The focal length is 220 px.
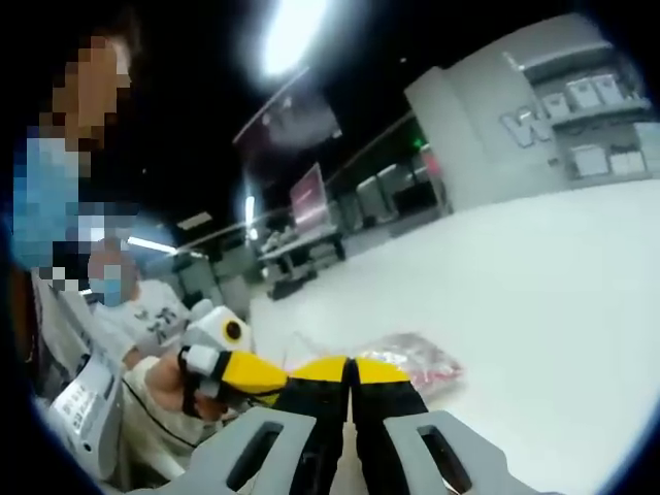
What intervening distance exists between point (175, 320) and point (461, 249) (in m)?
0.815

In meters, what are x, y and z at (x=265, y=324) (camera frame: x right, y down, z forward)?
(-0.170, 0.144, 0.431)

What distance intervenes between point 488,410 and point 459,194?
282.4 centimetres

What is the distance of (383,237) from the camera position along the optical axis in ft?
8.121

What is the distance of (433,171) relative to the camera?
2.529 metres

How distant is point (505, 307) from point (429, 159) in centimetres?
283.2

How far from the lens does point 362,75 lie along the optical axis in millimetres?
2143

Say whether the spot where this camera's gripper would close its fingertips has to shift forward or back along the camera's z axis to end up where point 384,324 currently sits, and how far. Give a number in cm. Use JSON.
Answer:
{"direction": "forward", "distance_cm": 14.2}

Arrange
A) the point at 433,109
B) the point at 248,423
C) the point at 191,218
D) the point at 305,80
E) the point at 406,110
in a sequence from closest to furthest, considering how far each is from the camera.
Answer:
1. the point at 248,423
2. the point at 305,80
3. the point at 433,109
4. the point at 406,110
5. the point at 191,218

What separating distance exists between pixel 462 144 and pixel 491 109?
2.126ft

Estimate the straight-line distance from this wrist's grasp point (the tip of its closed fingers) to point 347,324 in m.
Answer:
0.188

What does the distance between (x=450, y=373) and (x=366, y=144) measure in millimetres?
4479

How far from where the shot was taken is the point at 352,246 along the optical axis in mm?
2939

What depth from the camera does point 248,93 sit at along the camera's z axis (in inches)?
73.21

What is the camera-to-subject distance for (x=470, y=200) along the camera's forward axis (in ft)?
7.591

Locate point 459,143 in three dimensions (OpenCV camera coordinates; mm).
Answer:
(1383, -1369, 2129)

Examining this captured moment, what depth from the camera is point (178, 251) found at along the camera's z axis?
3.382 m

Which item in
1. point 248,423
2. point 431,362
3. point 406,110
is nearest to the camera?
point 248,423

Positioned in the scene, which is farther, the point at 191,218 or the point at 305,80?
the point at 191,218

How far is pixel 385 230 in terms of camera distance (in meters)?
2.426

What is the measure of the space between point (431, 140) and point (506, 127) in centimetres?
105.4

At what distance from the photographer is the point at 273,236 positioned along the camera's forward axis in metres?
4.164

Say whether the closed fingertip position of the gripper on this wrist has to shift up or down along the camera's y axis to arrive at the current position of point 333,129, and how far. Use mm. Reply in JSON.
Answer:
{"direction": "up", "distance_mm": 481}

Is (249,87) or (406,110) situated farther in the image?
(406,110)

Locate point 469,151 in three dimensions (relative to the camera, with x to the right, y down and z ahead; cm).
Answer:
(147.7, -125.6, 206.7)

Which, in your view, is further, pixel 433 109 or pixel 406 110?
pixel 406 110

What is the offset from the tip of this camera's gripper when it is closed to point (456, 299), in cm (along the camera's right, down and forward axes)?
(13.2, 0.0, 12.5)
